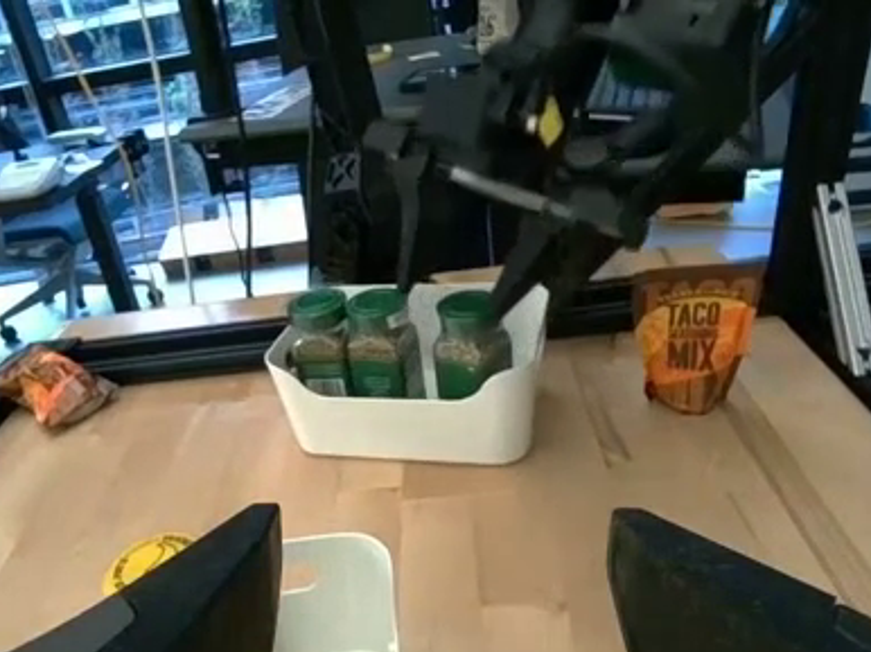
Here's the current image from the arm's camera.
**A person faces the camera. To push the taco mix packet at (698, 301) toward the green lid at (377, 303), which way should they slide it, their right or left?**
right

**Moving the center of a region of interest from the green lid over to the taco mix packet at (698, 301), is the horizontal move to the left or right?**
right

